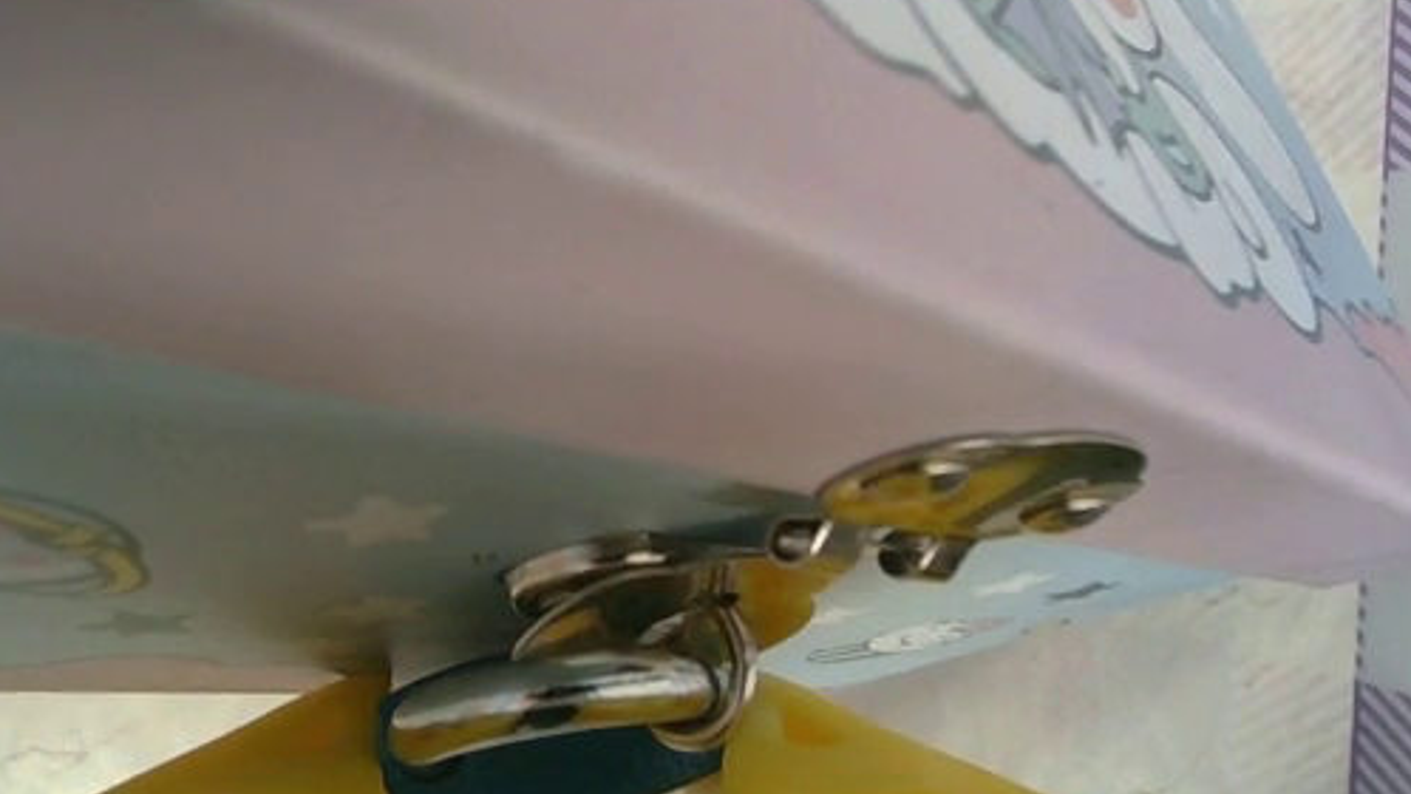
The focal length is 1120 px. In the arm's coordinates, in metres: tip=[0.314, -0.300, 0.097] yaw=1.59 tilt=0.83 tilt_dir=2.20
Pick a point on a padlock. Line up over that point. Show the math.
Padlock: at (514, 778)
Spot straight below the gripper: (169, 580)
Offset right in the picture ≈ -0.012 m (as if seen from straight overhead; perspective puts the point's pixel right of the landing spot)
Offset up in the picture ≈ 0.004 m
Picture right, in the arm's axes = (cos(yaw), sin(yaw)) = (cos(1.59), sin(1.59)) = (-0.019, 1.000)
Picture up, in the arm's axes = (-sin(yaw), cos(yaw)) = (-1.000, -0.019)
Move = offset right × picture right + offset up × picture up = -0.012 × (-0.019, 1.000) + 0.004 × (-1.000, -0.019) = (-0.004, -0.012) m
Target = tip + move = (0.314, -0.300) + (-0.004, -0.012) = (0.310, -0.312) m
Distance to move = √((-0.004)² + (-0.012)²) = 0.013 m
Lined up before moving (within 0.02 m)? 0.013 < 0.02, so yes
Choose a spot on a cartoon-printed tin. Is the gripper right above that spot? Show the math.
Cartoon-printed tin: at (505, 66)
Spot straight below the gripper: (169, 580)
Offset right in the picture ≈ -0.037 m (as if seen from straight overhead; perspective puts the point's pixel right of the landing spot)
Offset up in the picture ≈ 0.045 m
Picture right, in the arm's axes = (cos(yaw), sin(yaw)) = (cos(1.59), sin(1.59)) = (-0.019, 1.000)
Picture up, in the arm's axes = (-sin(yaw), cos(yaw)) = (-1.000, -0.019)
Move = offset right × picture right + offset up × picture up = -0.037 × (-0.019, 1.000) + 0.045 × (-1.000, -0.019) = (-0.044, -0.038) m
Target = tip + move = (0.314, -0.300) + (-0.044, -0.038) = (0.270, -0.338) m
Distance to move = √((-0.044)² + (-0.038)²) = 0.058 m
Lined up (within 0.02 m)? 0.058 ≥ 0.02, so no
